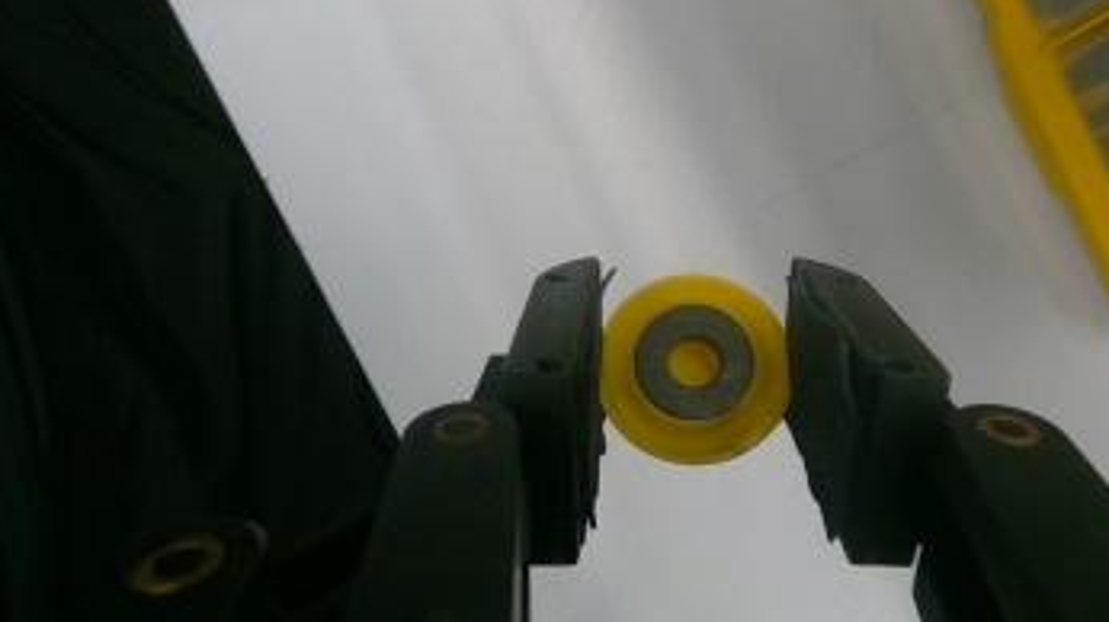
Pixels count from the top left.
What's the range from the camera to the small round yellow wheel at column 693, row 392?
8.8 centimeters

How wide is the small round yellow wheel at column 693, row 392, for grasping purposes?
2.3 centimeters

